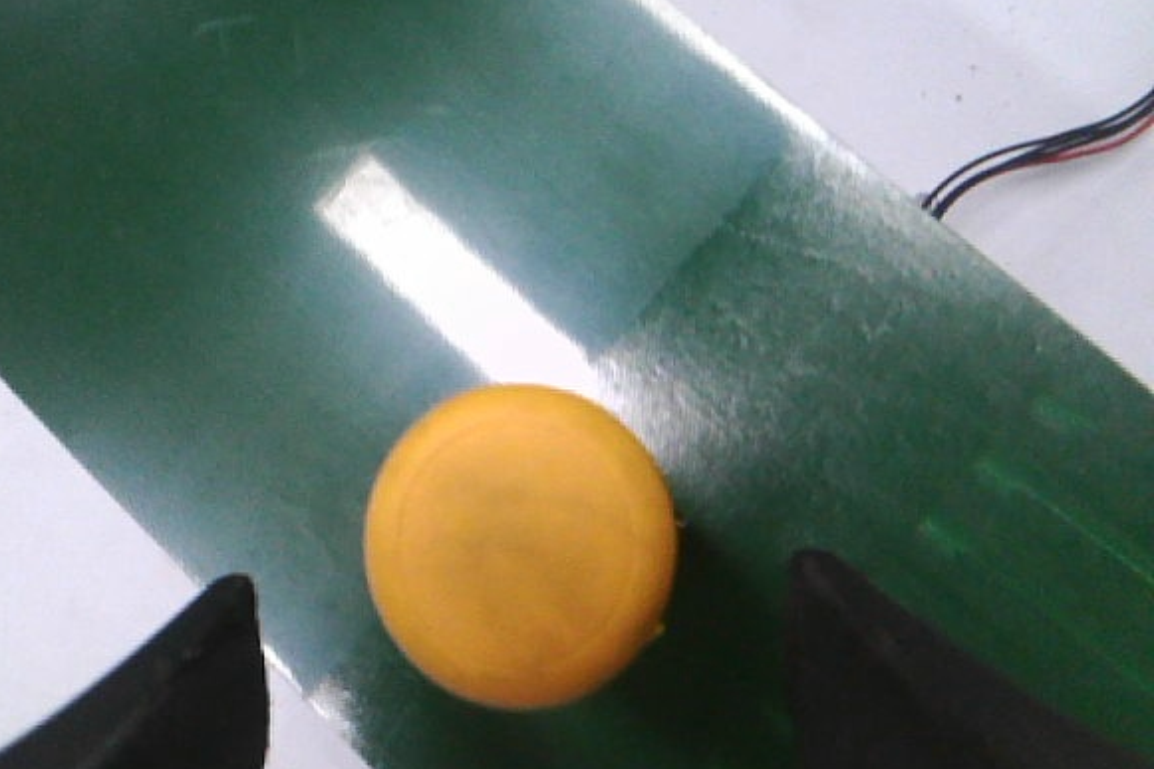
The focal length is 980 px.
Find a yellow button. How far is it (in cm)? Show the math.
Position in the image: (521, 531)
Edges: (521, 386), (521, 708)
Span in pixels = 708 - 386 = 322 px
Actual span ≈ 4.6 cm
Depth = focal length · actual span / span in pixels = 980 · 4.6 / 322 = 14.0 cm
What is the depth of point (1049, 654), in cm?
17.2
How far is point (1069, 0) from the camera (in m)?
0.255
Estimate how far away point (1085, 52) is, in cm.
25.3
